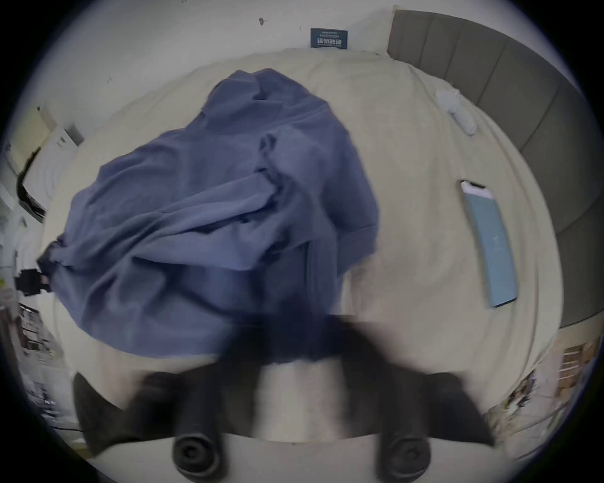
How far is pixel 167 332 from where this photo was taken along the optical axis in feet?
0.35

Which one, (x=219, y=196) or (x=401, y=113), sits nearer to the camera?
(x=219, y=196)

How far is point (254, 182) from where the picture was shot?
130 millimetres

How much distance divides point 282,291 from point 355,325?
0.05 m

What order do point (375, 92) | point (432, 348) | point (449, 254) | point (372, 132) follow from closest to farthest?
point (432, 348)
point (449, 254)
point (372, 132)
point (375, 92)

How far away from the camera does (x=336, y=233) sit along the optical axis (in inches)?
4.79

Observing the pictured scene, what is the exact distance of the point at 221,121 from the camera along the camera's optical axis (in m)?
0.16

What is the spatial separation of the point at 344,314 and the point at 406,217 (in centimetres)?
9.1

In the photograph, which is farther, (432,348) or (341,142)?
(341,142)

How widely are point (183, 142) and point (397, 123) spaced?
264 mm

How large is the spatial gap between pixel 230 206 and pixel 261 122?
105 millimetres

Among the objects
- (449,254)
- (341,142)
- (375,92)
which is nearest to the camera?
(449,254)

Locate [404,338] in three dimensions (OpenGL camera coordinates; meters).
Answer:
(0.070, -0.067, -0.098)

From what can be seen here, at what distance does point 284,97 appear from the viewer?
16.7 centimetres

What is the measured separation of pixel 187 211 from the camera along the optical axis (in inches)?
4.84

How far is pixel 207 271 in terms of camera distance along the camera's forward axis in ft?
0.40

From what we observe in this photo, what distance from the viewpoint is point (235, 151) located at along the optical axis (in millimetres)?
148

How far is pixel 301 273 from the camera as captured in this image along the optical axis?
0.11 m

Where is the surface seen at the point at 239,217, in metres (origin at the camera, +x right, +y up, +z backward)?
(-0.046, 0.018, -0.125)

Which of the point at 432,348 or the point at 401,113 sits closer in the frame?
the point at 432,348

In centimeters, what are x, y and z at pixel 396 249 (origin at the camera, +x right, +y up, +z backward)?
(7.0, -0.6, -12.1)

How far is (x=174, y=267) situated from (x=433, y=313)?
0.20 meters

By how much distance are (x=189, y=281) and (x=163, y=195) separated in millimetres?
92
